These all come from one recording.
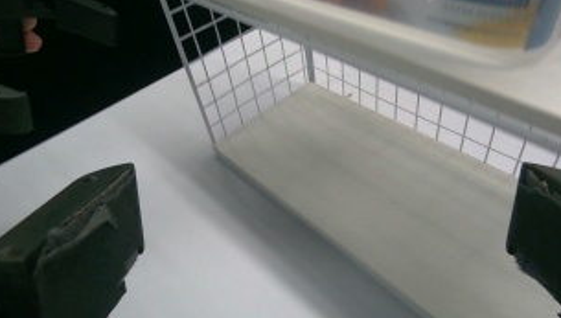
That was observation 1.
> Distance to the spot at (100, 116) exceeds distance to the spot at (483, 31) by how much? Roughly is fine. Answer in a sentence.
That's about 396 mm.
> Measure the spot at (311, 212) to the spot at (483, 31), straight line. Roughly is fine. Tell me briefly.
About 228 mm.
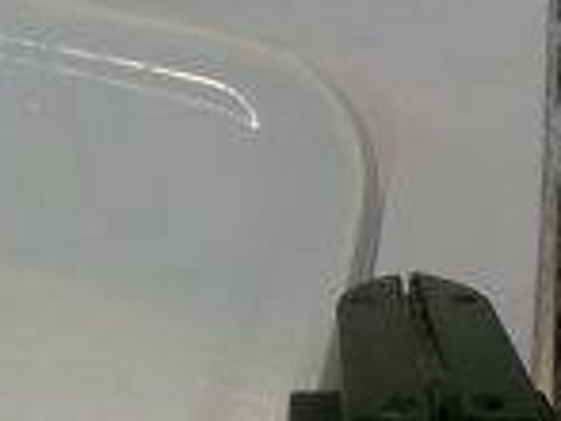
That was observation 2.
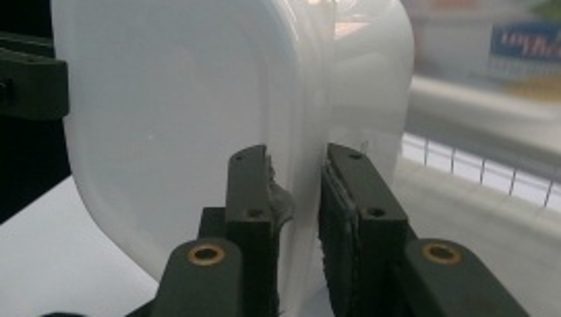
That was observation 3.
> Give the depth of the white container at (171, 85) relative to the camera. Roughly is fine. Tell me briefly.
148 mm.
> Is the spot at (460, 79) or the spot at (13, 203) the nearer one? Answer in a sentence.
That would be the spot at (460, 79).
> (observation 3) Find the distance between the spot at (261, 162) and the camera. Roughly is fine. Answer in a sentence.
I'd say 98 mm.
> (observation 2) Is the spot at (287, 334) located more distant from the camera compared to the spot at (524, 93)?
no
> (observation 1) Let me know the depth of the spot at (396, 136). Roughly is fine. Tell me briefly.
Maybe 402 mm.
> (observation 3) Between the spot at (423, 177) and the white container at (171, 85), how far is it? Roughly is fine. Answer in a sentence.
I'd say 317 mm.
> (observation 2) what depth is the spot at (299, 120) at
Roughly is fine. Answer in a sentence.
That's 201 mm.
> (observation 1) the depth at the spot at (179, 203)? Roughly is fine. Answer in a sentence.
The camera is 409 mm from the spot at (179, 203).
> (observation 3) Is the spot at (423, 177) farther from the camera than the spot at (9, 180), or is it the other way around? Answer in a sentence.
I'd go with the spot at (9, 180).
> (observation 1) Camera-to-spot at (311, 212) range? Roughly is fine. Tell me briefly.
Depth: 352 mm.
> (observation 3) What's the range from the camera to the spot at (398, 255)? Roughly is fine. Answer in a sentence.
The camera is 75 mm from the spot at (398, 255).
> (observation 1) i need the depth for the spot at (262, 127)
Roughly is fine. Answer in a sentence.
I'd estimate 450 mm.
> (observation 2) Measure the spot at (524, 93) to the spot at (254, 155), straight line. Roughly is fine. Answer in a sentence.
I get 70 mm.
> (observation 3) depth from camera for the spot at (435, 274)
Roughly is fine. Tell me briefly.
Somewhere near 66 mm.
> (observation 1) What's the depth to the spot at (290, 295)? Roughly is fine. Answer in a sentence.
The depth is 317 mm.
